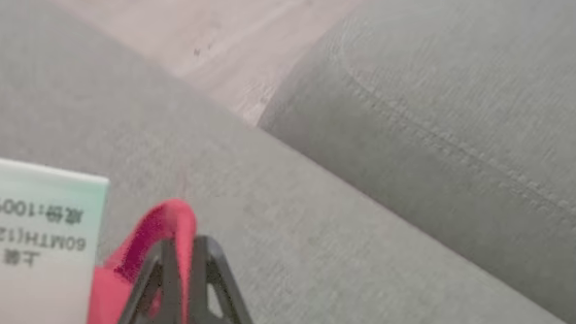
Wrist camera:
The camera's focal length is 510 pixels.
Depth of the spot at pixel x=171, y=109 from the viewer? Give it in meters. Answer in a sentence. Measured from the camera, the spot at pixel x=171, y=109 is 0.265 meters away.
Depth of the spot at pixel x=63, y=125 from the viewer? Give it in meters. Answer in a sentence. Measured from the camera, the spot at pixel x=63, y=125 is 0.230 meters away.
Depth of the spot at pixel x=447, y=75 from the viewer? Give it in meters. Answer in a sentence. Measured from the camera, the spot at pixel x=447, y=75 is 0.365 meters away.
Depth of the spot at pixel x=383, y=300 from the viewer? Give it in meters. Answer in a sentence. Measured from the camera, the spot at pixel x=383, y=300 is 0.210 meters away.
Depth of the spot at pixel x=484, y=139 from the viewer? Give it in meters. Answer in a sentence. Measured from the camera, the spot at pixel x=484, y=139 is 0.344 meters away.
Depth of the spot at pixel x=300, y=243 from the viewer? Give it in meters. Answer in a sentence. Measured from the camera, the spot at pixel x=300, y=243 is 0.220 meters away.
